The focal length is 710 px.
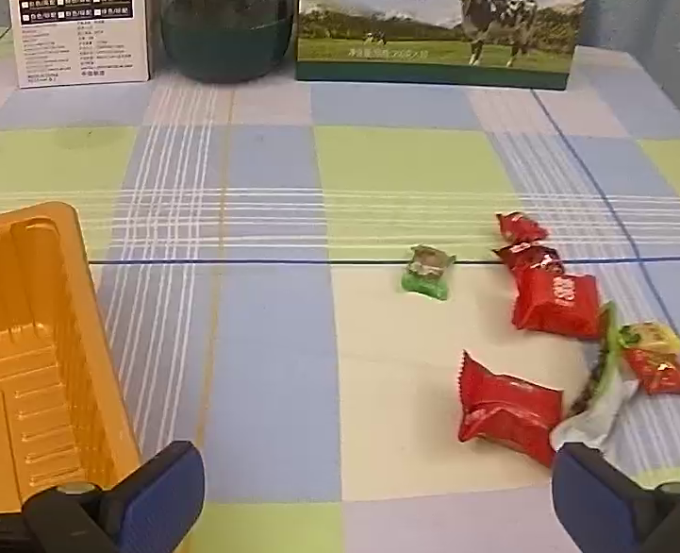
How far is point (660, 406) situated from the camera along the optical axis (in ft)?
1.231

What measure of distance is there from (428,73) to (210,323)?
37.0cm

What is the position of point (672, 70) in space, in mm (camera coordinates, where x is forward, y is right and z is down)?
(882, 464, -292)

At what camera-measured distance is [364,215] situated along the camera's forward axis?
1.628ft

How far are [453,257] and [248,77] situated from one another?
30.0cm

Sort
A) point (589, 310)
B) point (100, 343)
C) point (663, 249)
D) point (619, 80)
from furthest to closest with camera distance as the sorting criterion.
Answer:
point (619, 80) > point (663, 249) > point (589, 310) > point (100, 343)

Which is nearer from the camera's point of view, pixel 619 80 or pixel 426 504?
pixel 426 504

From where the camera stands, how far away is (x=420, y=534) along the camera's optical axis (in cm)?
31.2

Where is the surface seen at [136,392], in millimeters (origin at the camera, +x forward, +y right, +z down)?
(369, -111, 62)

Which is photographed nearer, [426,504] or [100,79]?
[426,504]

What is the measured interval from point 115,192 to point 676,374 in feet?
1.321

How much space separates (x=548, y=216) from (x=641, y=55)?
50.2 cm

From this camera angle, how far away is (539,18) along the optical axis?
0.627 metres

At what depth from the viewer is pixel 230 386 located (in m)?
0.376

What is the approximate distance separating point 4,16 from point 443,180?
2.120 feet

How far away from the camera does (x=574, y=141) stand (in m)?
0.598

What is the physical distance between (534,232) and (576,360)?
0.107 m

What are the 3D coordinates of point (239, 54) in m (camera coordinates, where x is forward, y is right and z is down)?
(0.624, -0.094, -0.204)

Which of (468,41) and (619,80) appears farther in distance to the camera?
(619,80)

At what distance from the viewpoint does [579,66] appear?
0.739 meters

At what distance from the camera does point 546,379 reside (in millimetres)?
390

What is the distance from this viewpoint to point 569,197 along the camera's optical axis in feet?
1.729

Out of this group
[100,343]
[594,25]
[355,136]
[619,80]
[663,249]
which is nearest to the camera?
[100,343]
